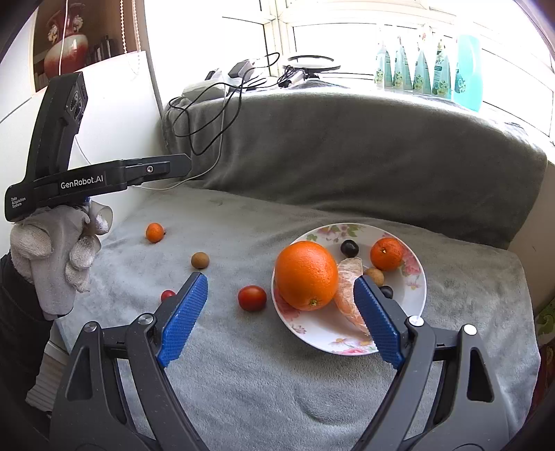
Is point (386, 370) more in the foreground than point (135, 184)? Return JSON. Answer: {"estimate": false}
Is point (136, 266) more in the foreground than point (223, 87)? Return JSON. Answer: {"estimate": true}
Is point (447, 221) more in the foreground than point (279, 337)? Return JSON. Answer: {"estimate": false}
